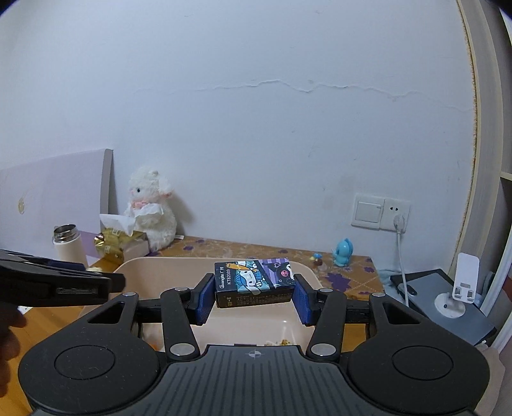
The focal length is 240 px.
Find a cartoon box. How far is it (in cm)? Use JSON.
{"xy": [246, 282], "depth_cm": 12.8}
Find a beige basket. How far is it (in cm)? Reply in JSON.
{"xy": [262, 324], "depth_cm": 38.1}
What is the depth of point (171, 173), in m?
0.684
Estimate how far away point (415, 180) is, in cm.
54.1
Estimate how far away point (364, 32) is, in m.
0.432
